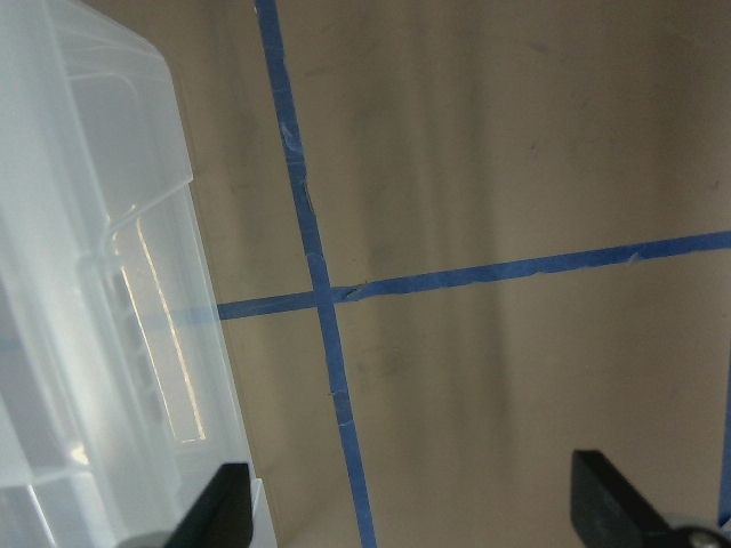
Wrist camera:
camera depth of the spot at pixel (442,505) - 349 mm.
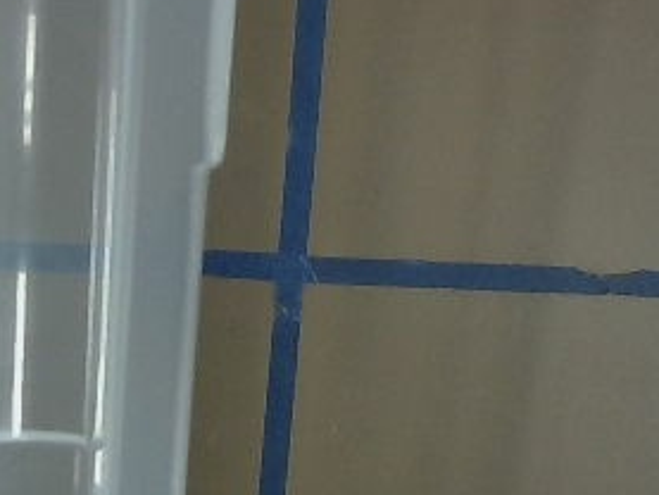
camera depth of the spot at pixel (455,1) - 368 mm.
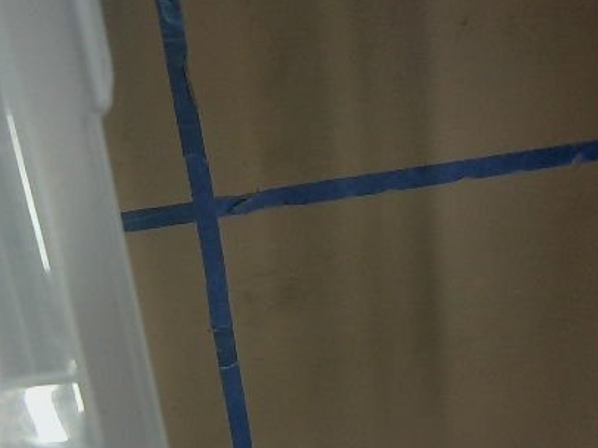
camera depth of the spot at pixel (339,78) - 304 mm.
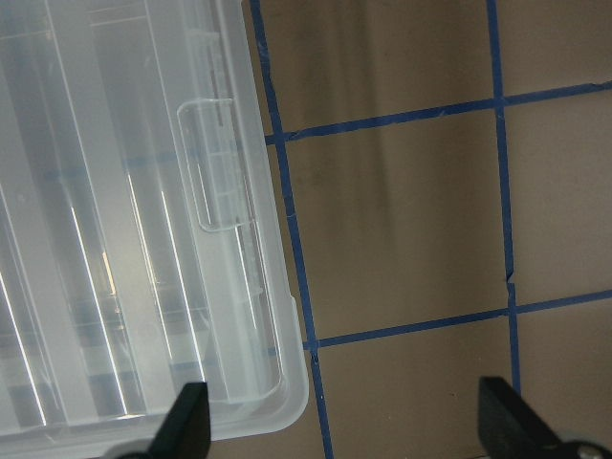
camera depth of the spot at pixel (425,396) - 541 mm.
